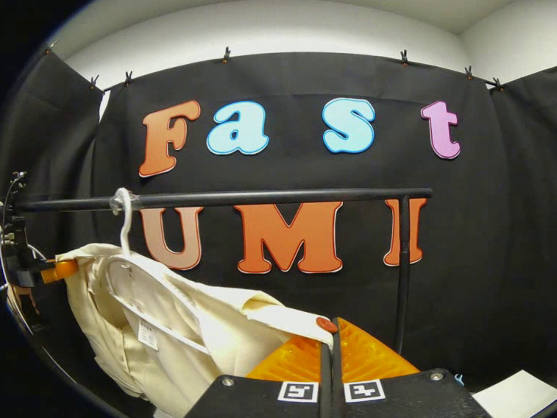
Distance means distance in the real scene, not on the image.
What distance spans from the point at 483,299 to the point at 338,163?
1.026 m

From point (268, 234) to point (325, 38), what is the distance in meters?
1.228

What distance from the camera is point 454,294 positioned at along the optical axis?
0.742m

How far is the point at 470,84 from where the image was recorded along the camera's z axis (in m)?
0.760

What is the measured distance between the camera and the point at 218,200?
0.286 metres

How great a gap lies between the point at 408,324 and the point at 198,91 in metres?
1.457

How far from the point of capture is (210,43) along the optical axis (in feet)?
3.235

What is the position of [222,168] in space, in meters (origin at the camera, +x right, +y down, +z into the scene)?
(-0.213, -0.169, 0.845)

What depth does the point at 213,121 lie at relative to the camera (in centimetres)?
85.7

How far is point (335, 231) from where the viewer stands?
0.796 meters

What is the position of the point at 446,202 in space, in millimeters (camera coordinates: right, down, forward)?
(670, -31, 759)

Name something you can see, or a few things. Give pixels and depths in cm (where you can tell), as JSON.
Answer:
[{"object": "white hanger", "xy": [125, 231]}, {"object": "black rail", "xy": [221, 198], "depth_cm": 28.6}]

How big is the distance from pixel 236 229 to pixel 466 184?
0.963 metres

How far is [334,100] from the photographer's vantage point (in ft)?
2.661

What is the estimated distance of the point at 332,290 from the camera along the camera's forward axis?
791 mm
